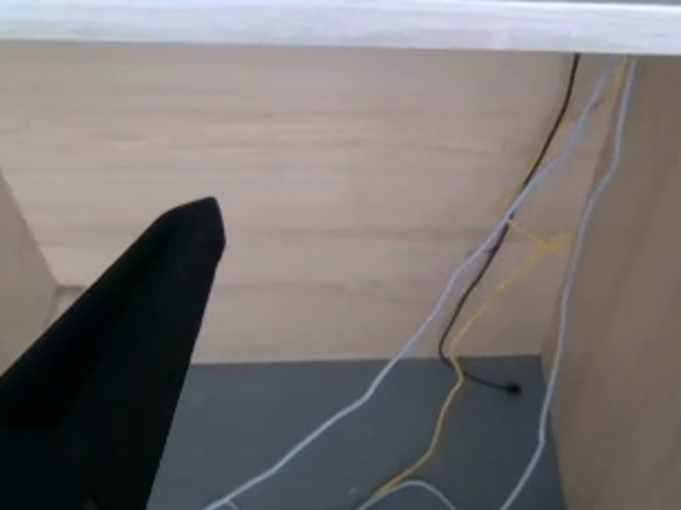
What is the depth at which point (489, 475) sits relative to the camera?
41.77 inches

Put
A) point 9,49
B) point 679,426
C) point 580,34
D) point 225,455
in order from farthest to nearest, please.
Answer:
point 225,455 → point 9,49 → point 679,426 → point 580,34

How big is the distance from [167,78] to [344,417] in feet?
1.88

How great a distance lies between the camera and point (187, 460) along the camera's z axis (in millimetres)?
1113

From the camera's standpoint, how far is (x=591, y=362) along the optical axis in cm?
90.1

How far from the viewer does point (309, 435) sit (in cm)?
112.1

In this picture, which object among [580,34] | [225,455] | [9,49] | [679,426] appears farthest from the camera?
[225,455]

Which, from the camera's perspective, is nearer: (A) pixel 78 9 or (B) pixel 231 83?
(A) pixel 78 9

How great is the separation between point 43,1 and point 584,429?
870 millimetres

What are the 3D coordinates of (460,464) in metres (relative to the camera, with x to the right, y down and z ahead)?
(0.182, 0.317, 1.075)

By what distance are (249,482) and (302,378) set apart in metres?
0.18

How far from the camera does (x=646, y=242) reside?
2.371 ft

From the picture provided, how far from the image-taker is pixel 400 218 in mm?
963

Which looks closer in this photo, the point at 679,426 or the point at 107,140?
the point at 679,426

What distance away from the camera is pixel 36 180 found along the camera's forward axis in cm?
94.0

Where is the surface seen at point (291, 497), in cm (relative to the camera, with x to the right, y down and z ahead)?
(-6.5, 35.2, 107.1)

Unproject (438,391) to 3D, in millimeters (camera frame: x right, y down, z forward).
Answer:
(157, 219, 1141)

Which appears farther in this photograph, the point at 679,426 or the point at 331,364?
the point at 331,364

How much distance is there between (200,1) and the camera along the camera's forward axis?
9.54 inches

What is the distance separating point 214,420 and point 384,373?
26.8 cm

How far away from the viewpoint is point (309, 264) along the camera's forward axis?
3.404ft

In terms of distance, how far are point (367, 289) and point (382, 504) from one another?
12.23 inches

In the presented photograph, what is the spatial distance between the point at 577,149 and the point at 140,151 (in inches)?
20.42
